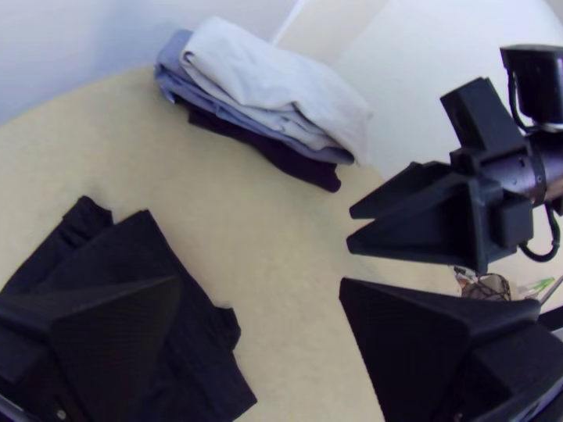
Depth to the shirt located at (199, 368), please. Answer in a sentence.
I'd estimate 18.7cm.
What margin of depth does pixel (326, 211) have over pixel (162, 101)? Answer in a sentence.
The gap is 6.7cm.
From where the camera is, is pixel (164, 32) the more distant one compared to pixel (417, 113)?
no
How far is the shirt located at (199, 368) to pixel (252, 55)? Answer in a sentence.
The distance is about 36.4cm.
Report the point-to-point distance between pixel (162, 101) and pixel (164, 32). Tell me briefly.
About 20.3cm, straight-line.
